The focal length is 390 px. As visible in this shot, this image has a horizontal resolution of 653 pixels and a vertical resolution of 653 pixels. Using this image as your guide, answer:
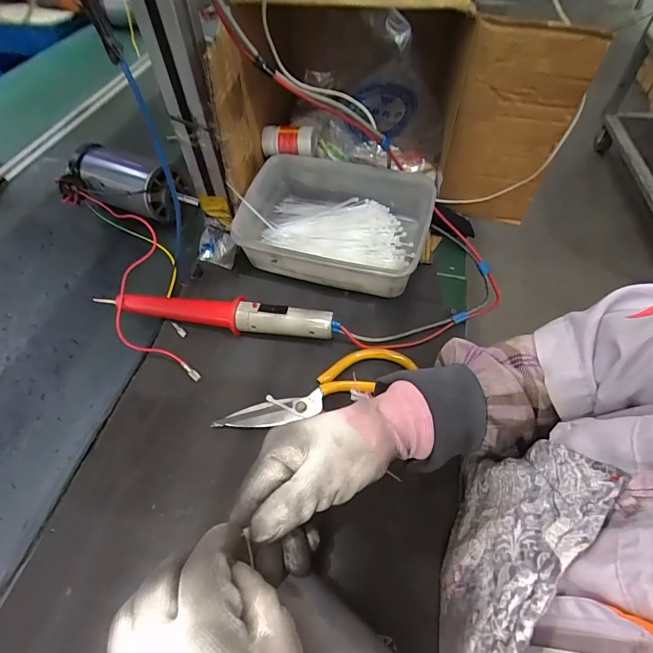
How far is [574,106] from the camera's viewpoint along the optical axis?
1.348ft

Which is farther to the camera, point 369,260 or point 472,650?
point 369,260

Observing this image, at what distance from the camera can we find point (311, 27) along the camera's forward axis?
1.639ft

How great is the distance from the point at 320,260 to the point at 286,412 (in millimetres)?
169

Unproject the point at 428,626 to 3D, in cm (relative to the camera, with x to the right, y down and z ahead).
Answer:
(7.6, 22.3, 28.8)

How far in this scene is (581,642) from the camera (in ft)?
0.57

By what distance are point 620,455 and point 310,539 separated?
195mm

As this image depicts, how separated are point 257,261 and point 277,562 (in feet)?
1.12

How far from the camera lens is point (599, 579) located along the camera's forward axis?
0.17 meters

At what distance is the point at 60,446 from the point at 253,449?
19.4cm

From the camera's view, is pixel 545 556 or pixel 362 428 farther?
pixel 362 428

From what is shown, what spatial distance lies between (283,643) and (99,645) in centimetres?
20.0

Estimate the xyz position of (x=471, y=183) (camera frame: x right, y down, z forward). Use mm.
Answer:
(191, -189, 510)

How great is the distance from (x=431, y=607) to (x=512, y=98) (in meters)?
0.50

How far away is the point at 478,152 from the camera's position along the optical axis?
0.48 m

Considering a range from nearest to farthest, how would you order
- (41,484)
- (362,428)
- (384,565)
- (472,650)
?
(472,650)
(362,428)
(384,565)
(41,484)

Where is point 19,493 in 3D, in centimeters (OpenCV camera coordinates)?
(-28.1, 15.3, 35.3)

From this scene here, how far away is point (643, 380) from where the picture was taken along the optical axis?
23.1cm

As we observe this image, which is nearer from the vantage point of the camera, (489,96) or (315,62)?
(489,96)

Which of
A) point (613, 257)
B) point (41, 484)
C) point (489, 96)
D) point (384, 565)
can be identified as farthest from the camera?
point (613, 257)

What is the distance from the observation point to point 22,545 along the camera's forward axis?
32.8 cm

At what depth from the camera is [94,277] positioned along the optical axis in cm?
52.2

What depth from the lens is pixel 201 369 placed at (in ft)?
1.37
